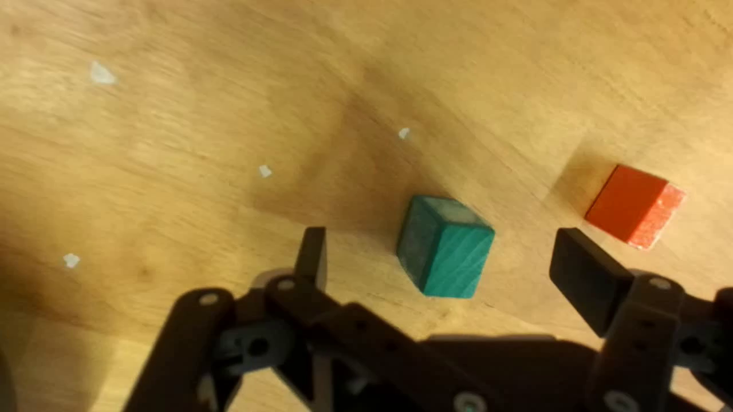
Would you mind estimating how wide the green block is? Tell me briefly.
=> Best guess: 4.0 cm.
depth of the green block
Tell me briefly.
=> Around 16.2 cm.
